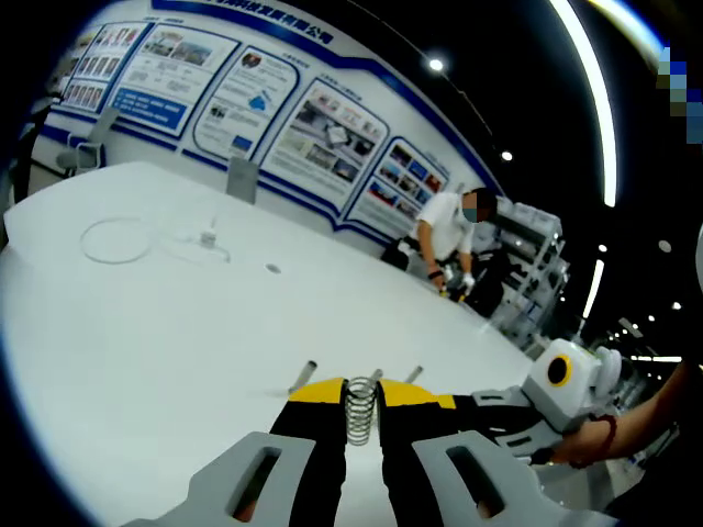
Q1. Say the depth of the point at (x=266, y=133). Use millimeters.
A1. Roughly 1690 mm

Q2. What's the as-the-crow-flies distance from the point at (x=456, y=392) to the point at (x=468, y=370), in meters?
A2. Roughly 0.175 m

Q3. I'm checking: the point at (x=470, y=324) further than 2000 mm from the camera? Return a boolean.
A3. False

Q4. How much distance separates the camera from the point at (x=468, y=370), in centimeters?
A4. Roughly 57.2 cm

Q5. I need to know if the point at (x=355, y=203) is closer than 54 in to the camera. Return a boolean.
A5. False

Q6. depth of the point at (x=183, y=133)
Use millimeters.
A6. Roughly 1353 mm

